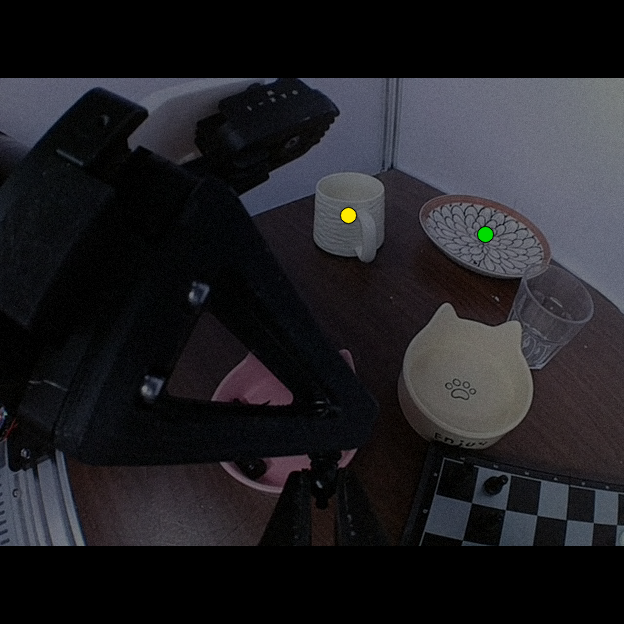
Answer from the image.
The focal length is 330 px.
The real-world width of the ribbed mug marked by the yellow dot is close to 0.093 metres.
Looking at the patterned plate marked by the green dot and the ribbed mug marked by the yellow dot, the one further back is the patterned plate.
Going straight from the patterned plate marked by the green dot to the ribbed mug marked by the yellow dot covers 0.237 metres.
